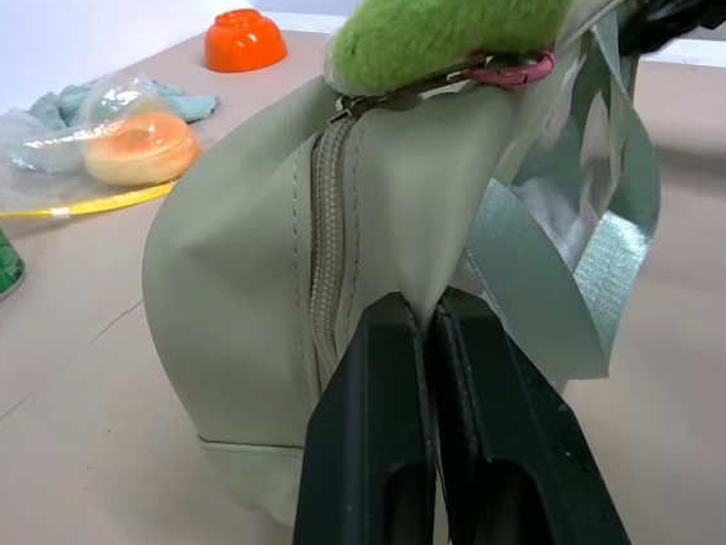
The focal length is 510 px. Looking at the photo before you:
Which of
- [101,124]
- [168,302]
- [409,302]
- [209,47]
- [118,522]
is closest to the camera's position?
[409,302]

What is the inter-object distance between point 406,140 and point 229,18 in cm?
62.2

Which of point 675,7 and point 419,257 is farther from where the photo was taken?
point 675,7

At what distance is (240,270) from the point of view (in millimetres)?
116

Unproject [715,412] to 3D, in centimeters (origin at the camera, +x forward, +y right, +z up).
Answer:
(21.9, 15.7, -6.2)

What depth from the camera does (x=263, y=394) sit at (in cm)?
12.8

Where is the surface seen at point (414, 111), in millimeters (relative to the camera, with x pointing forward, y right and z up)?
(103, 10, 33)

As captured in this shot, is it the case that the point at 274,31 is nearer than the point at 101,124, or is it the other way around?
the point at 101,124

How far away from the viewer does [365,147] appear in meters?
0.101

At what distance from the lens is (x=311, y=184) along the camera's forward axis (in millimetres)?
106

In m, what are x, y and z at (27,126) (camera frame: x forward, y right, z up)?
(0.425, -0.279, 0.122)

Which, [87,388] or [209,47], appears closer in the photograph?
[87,388]

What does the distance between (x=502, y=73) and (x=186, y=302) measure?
8.8cm

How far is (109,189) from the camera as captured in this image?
0.412 metres

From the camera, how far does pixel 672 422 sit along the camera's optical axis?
0.217 m

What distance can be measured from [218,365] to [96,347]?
198 millimetres

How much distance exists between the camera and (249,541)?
199 millimetres

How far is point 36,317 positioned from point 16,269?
0.045 m

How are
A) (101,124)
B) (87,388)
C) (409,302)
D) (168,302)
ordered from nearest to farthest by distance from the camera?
(409,302), (168,302), (87,388), (101,124)

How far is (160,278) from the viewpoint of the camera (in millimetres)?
126

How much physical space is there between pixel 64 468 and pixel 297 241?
19.9 cm

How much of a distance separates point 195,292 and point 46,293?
0.870ft

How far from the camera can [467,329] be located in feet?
0.244
